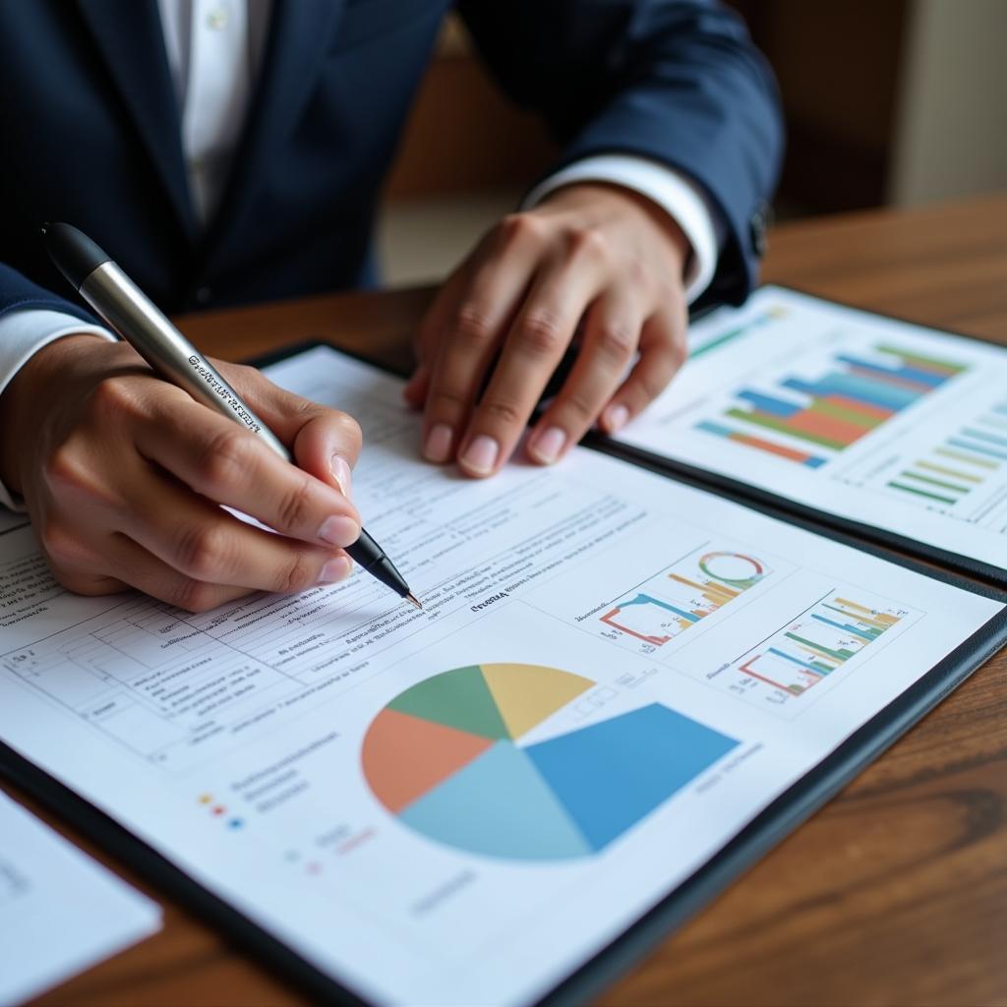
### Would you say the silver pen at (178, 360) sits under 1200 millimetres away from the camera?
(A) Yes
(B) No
(A) Yes

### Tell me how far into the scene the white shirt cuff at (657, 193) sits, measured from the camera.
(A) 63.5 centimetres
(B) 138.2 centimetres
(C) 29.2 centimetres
(A) 63.5 centimetres

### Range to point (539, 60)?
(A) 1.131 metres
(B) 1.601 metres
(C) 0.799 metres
(C) 0.799 metres

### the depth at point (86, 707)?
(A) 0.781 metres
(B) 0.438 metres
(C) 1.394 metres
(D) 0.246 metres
(B) 0.438 metres

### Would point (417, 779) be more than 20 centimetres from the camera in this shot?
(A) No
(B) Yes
(B) Yes

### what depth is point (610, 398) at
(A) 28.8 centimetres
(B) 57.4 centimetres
(B) 57.4 centimetres

